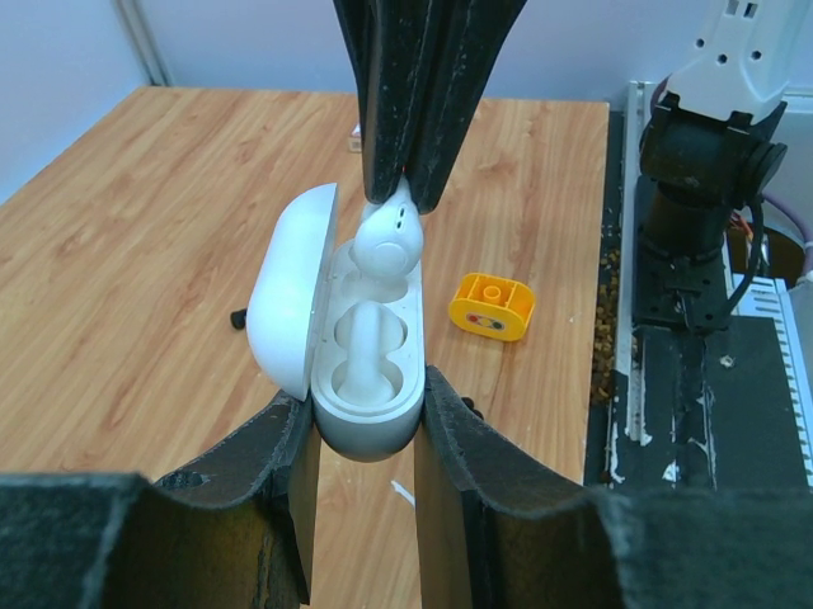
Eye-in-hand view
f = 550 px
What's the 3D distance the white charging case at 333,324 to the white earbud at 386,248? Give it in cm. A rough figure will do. 2 cm
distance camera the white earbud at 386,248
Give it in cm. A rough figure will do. 12 cm
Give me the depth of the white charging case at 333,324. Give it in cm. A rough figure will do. 12 cm
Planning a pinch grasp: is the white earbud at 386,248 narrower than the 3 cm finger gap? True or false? true
